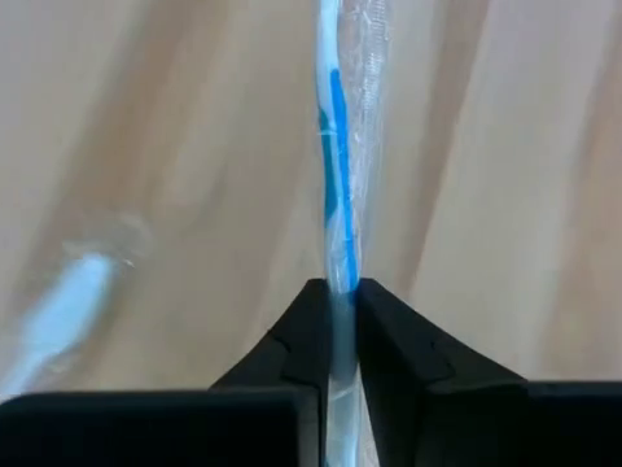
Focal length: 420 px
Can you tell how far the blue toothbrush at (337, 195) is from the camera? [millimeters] approximately 113 millimeters
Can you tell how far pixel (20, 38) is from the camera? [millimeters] approximately 147 millimeters
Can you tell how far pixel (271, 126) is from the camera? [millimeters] approximately 141 millimeters
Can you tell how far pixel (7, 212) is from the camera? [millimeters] approximately 136 millimeters
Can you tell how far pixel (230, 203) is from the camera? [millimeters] approximately 136 millimeters
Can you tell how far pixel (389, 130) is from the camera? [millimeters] approximately 141 millimeters
